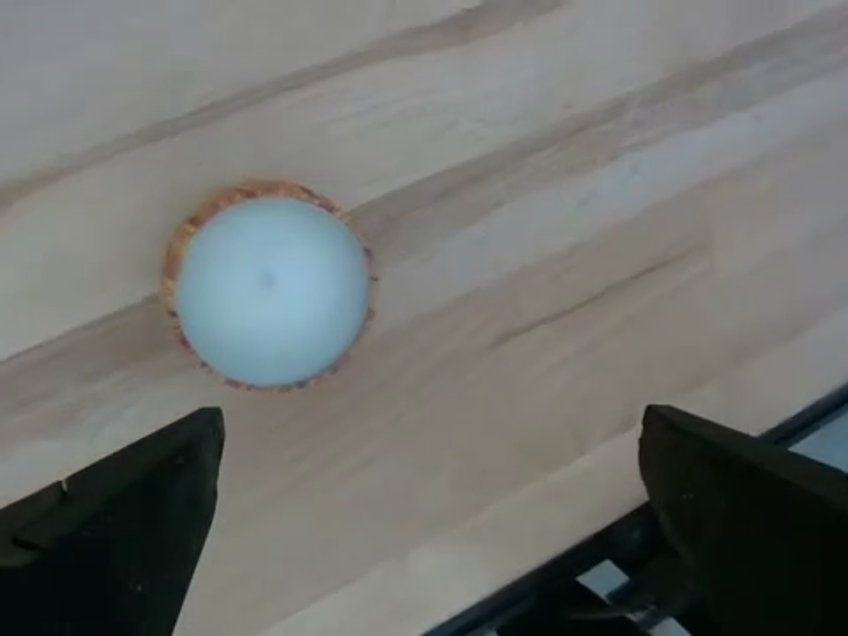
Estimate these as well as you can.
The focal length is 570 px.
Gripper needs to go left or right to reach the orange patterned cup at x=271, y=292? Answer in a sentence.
Aligning the TCP with the orange patterned cup at x=271, y=292 requires a shift to the left.
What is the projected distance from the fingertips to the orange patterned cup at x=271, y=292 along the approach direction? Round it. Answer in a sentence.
The fingertips would come level with the orange patterned cup at x=271, y=292 after a forward move of 6 cm.
